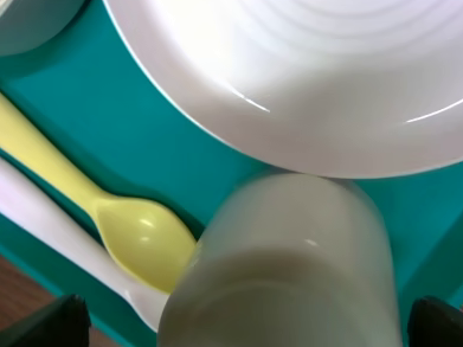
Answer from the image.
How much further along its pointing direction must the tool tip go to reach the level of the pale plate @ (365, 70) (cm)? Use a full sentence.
The gripper's remaining advance to be level with the pale plate is 8.3cm.

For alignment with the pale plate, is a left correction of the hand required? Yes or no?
No

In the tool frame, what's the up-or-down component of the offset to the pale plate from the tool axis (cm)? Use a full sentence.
For the arm to point straight at the pale plate, its up/down shift in the gripper's own frame is 4.6cm up.

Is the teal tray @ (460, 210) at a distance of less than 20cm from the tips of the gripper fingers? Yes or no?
Yes

